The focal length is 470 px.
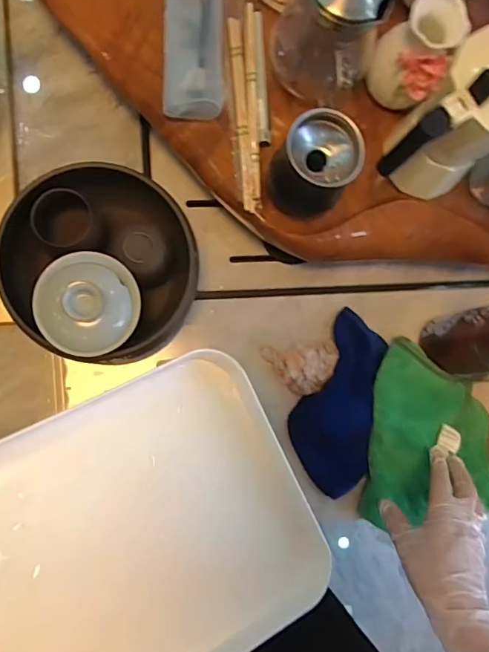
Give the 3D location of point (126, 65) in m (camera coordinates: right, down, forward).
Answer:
(-0.114, -0.248, 0.470)

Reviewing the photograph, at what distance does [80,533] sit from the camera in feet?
1.331

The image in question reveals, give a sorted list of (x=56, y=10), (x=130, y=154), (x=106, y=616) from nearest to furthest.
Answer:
1. (x=106, y=616)
2. (x=56, y=10)
3. (x=130, y=154)

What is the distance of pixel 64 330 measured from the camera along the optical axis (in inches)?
16.89

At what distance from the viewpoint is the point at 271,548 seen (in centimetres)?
42.3

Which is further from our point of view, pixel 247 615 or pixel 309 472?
pixel 309 472

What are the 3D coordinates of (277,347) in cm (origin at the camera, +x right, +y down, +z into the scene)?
(3.8, 2.6, 54.1)

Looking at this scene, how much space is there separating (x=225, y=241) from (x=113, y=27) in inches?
9.08

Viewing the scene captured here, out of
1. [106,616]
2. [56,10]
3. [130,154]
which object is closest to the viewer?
[106,616]

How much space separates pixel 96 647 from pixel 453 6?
2.051ft

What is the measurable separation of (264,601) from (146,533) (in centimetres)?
12.3

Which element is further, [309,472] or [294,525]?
[309,472]

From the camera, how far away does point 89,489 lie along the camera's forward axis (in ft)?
1.364

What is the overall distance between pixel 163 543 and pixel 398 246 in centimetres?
37.9

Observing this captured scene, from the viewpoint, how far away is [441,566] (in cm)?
38.6

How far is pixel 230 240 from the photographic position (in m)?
0.549

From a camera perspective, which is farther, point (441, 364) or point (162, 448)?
point (441, 364)

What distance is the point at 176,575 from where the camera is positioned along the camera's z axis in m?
0.418

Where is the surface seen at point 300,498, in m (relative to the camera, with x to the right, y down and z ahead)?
(0.051, 0.158, 0.424)

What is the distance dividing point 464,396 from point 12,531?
48.2cm

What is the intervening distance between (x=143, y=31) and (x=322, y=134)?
8.43 inches

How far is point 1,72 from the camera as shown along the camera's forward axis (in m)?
0.504

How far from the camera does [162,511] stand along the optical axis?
0.431 m
